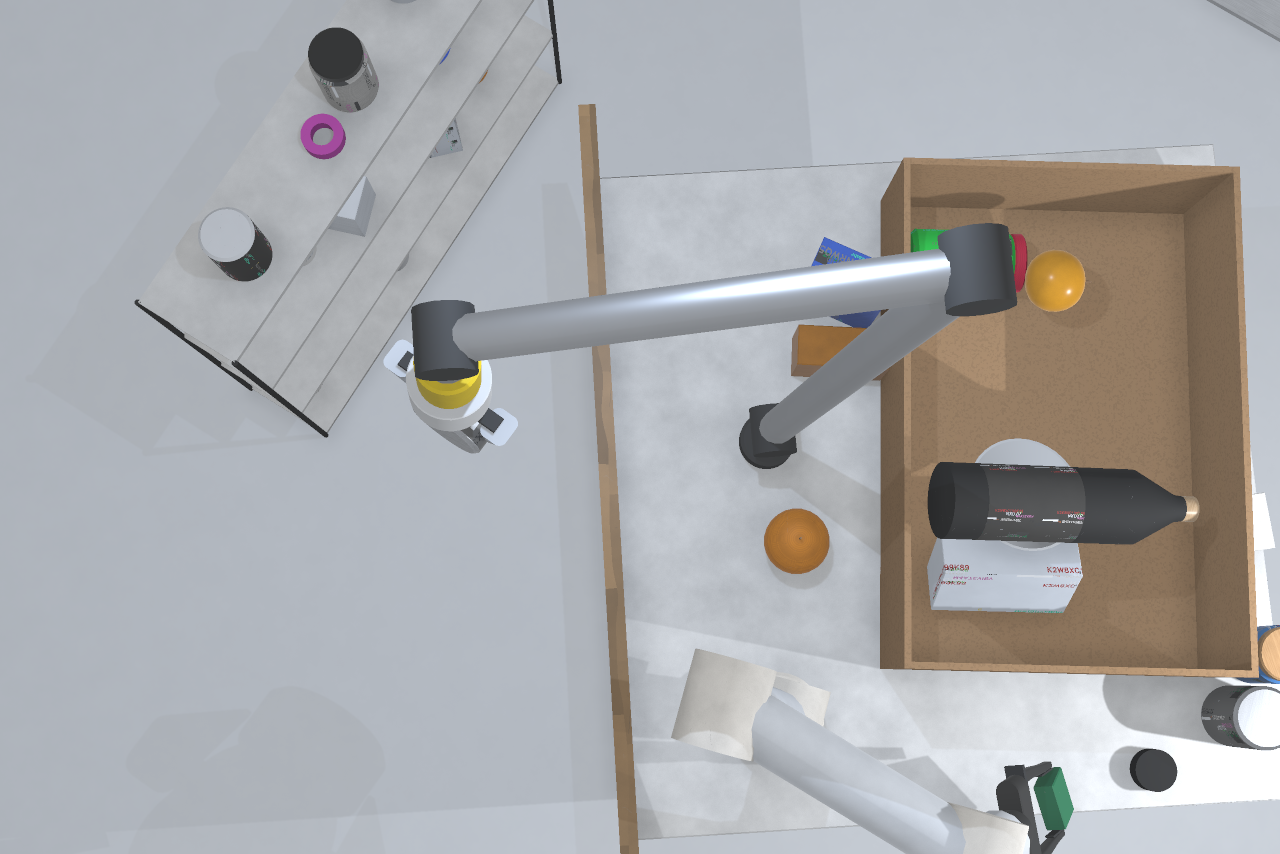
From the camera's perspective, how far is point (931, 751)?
188.9 cm

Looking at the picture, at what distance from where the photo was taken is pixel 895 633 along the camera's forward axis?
180.2cm

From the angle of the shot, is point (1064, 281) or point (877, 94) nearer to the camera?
point (1064, 281)

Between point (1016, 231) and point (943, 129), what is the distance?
890 millimetres

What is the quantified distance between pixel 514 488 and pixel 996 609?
1.07 metres

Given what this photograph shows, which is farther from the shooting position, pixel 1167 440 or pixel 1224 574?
pixel 1167 440

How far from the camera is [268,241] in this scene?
2107 millimetres

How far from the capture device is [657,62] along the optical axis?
2844mm

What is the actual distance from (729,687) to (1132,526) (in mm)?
548

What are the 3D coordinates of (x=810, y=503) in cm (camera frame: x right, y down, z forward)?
(21.4, 9.6, 193.6)

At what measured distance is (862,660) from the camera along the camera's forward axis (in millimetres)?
1906

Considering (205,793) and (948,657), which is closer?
(948,657)

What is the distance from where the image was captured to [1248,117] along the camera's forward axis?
2.84 meters

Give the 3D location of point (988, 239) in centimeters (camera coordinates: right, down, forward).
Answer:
(25.3, -13.6, 112.1)

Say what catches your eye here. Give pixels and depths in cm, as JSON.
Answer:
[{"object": "block", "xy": [1054, 799], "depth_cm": 177.2}, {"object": "can", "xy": [1243, 716], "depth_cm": 179.0}]

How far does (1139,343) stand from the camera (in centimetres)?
196.9

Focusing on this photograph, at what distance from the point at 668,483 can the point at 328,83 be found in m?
0.70

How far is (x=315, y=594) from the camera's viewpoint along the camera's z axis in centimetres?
268.5
